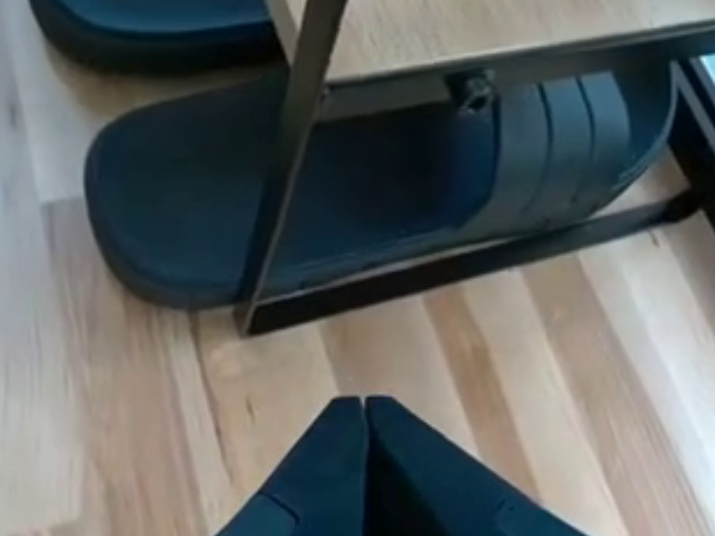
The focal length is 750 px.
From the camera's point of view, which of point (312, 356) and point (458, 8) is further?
point (312, 356)

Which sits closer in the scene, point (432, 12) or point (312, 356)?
point (432, 12)

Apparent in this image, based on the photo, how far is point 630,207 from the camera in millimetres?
340

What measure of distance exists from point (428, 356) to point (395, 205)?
0.059 m

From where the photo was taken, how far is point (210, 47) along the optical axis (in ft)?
0.992

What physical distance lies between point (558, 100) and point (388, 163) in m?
0.065

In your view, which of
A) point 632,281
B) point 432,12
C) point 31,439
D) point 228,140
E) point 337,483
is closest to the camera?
point 337,483

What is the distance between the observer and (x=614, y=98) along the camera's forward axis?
300mm

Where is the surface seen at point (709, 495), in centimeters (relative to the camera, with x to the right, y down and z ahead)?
(13.3, 8.6, 29.1)

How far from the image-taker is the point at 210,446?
25.8 centimetres

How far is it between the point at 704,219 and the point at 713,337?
0.056m

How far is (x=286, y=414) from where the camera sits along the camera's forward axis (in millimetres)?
269

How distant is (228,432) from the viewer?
0.261 metres

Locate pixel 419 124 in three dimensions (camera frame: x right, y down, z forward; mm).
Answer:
(23, -56, 299)

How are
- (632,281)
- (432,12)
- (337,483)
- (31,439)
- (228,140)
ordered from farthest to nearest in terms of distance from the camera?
(632,281), (228,140), (31,439), (432,12), (337,483)

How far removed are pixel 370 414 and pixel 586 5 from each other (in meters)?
0.116

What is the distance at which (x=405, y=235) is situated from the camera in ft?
0.926

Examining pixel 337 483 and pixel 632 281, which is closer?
pixel 337 483

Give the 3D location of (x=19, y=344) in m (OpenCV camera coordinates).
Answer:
(-0.119, 0.027, 0.257)

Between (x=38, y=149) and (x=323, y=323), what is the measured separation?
0.429 ft

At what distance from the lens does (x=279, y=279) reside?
0.869ft

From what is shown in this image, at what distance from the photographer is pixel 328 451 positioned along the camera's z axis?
84 millimetres

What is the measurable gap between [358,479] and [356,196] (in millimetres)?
215
